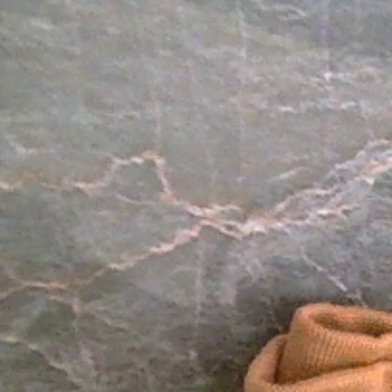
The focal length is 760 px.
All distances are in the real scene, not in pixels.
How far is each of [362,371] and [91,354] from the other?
1.14 inches

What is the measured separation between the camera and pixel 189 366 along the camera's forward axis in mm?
84

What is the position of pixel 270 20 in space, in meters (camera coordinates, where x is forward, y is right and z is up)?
(0.080, 0.008, 0.018)

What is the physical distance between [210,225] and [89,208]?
0.013m

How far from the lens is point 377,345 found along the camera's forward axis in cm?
8.2

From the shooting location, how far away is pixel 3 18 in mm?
70

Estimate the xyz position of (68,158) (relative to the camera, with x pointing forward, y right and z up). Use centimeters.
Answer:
(7.4, -1.2, 0.3)

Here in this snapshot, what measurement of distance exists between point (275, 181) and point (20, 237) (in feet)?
0.092

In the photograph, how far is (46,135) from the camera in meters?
0.073

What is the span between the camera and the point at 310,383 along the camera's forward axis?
0.254ft

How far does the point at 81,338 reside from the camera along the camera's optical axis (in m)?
0.078

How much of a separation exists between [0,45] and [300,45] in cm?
3.1

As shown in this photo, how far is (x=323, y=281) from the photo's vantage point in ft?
0.294

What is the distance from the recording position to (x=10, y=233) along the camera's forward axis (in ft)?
0.241

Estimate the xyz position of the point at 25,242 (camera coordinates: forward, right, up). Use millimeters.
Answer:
(74, -16, -5)

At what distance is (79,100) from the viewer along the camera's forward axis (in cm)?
7.4
